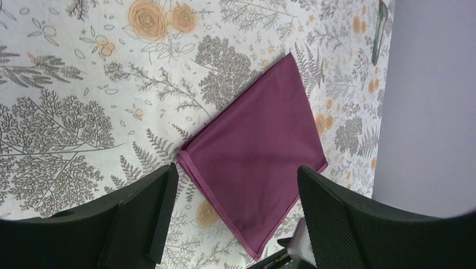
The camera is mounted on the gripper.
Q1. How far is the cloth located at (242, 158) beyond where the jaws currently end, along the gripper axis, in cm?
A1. approx. 12 centimeters

